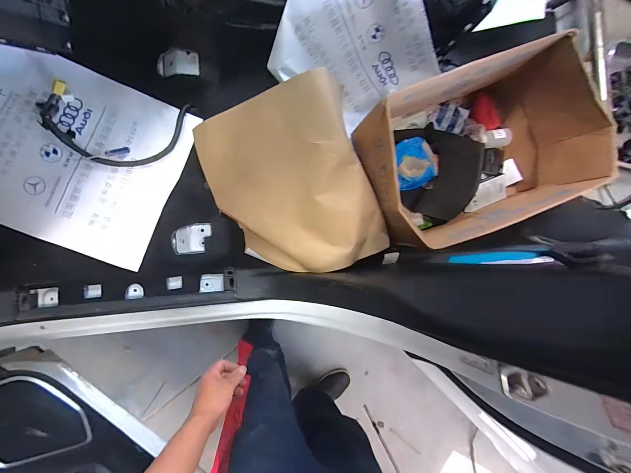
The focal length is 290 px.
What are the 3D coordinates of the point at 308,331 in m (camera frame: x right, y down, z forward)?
(-0.032, 0.404, 1.226)

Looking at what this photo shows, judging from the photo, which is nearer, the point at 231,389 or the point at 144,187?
the point at 231,389

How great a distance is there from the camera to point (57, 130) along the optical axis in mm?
673

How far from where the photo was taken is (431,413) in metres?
1.346

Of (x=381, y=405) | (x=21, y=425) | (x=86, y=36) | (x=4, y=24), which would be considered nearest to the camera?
(x=21, y=425)

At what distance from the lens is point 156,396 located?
110.9 centimetres

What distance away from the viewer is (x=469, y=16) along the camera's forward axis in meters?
0.744

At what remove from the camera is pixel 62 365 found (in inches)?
31.20

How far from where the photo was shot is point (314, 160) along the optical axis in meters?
0.636

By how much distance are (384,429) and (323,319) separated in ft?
2.737

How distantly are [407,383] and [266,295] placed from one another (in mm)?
952

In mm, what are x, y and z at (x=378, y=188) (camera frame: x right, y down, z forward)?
(142, -108, 661)

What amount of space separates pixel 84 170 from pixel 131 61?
1.095ft

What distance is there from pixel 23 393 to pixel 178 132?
2.055 ft

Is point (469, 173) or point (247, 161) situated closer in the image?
point (247, 161)

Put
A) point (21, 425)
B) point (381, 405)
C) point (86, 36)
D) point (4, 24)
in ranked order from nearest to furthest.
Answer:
point (21, 425), point (4, 24), point (86, 36), point (381, 405)

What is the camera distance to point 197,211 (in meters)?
0.757

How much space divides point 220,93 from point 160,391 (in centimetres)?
109.5

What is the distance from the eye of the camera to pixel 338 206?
2.137ft

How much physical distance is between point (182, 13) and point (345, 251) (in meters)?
0.675

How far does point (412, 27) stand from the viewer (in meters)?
0.717

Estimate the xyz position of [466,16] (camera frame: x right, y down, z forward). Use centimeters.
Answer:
(38.4, -55.8, 74.9)

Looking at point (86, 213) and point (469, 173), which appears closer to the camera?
point (86, 213)
